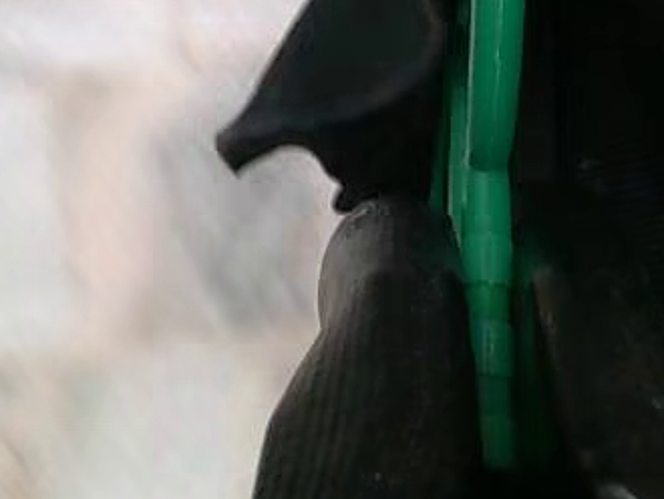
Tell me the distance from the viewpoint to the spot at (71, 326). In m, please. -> Roughly 0.739 m.
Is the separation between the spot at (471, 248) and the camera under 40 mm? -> No
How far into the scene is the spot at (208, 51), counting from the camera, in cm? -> Roughly 74.4 cm.
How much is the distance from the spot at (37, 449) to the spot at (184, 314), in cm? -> Somewhere around 17.0 cm.
